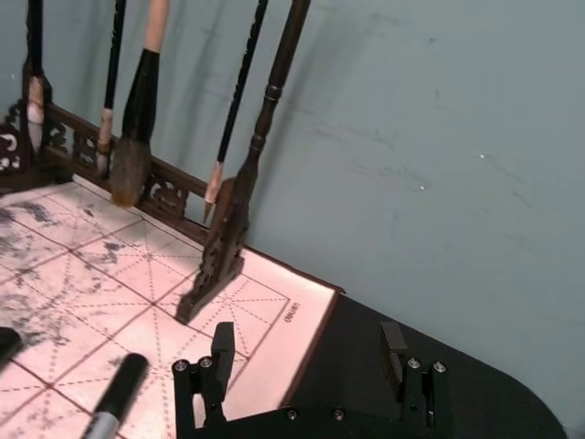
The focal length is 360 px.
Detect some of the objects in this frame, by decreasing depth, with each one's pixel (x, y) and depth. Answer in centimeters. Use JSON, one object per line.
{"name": "wooden brush stand", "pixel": [69, 141], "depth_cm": 42.0}
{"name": "calligraphy brush", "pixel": [36, 91], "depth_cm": 33.4}
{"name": "calligraphy brush", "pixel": [103, 146], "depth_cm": 33.0}
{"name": "white grid practice mat", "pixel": [87, 283], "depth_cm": 31.2}
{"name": "calligraphy brush", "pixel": [130, 171], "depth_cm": 30.8}
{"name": "black marker", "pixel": [117, 400], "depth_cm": 22.2}

